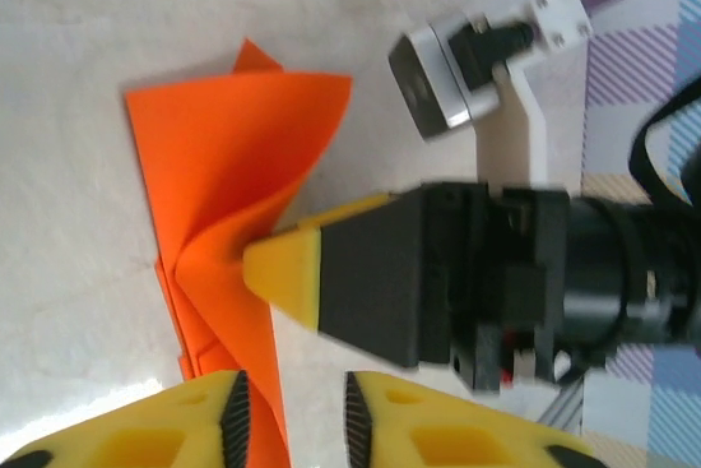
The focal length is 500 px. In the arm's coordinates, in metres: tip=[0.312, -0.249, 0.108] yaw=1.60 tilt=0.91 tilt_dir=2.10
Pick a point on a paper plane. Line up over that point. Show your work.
Paper plane: at (230, 168)
Where the gripper would land: (73, 311)
Gap right in the image ~ 0.056 m
Gap up in the image ~ 0.043 m
Image right, in the arm's axes = (cos(yaw), sin(yaw)) = (cos(1.60), sin(1.60)) = (-0.029, 1.000)
Image up, in the arm's axes = (-sin(yaw), cos(yaw)) = (-1.000, -0.029)
Move = gap right * image right + gap up * image up = 0.056 * (-0.029, 1.000) + 0.043 * (-1.000, -0.029) = (-0.045, 0.055) m
Target = tip + move = (0.312, -0.249) + (-0.045, 0.055) = (0.267, -0.194) m
Length of the move = sqrt((-0.045)**2 + 0.055**2) = 0.071 m
Lined up to begin with (within 0.02 m)? 0.071 >= 0.02, so no
